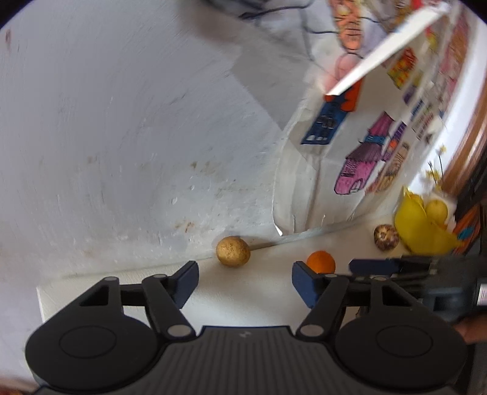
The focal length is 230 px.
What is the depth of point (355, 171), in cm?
23.5
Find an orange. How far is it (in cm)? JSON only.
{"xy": [320, 261], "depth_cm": 22.1}
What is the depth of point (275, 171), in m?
0.165
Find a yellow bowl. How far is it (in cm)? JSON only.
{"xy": [420, 233], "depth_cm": 37.7}
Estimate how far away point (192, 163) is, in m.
0.128
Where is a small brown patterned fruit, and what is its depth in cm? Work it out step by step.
Location: (232, 250)
Edges: (215, 251), (250, 251)
Size in the image = 250 - 215 = 35 px
True size ≈ 2.9 cm
Depth = focal length * true size / size in the image = 230 * 2.9 / 35 = 19.1 cm
